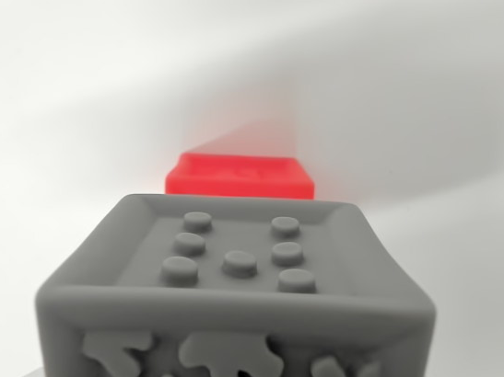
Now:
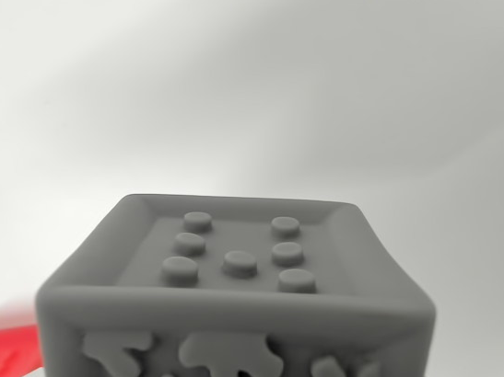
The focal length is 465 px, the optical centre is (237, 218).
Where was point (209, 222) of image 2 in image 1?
moved
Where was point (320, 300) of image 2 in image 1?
on the gripper
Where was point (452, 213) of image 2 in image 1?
out of view
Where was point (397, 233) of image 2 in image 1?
out of view
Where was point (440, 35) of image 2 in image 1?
out of view
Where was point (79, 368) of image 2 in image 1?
on the gripper
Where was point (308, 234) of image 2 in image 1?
moved
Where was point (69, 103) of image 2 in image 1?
out of view
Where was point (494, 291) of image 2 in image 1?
out of view
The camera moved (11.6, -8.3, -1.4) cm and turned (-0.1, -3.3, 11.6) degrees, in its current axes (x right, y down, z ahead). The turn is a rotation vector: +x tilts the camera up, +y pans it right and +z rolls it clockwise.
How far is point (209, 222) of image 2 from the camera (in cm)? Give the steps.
Same point in image 1: it moved, so can't triangulate
Depth by eye ≈ 9.4 cm
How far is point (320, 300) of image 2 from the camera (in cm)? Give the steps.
Same point in image 1: it moves with the camera, so can't triangulate
Depth by eye ≈ 6.8 cm
